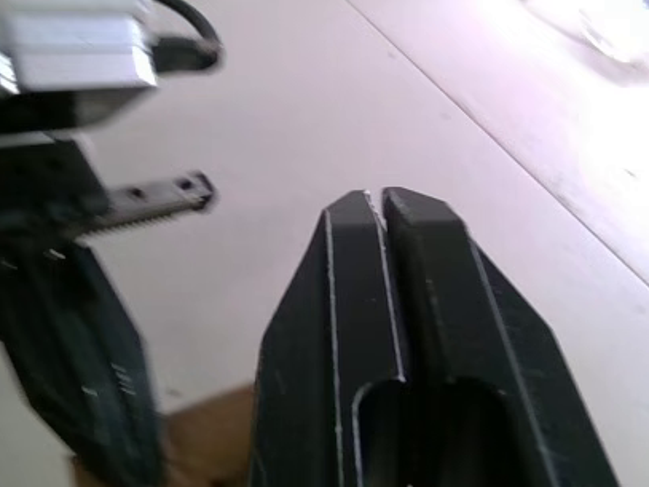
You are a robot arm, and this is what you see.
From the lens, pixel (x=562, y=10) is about 519 millimeters away.
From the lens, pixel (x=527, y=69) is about 451 millimeters away.
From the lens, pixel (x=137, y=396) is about 157 millimeters away.
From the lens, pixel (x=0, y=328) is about 161 millimeters away.
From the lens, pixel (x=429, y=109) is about 419 millimeters away.
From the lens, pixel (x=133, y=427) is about 153 millimeters away.
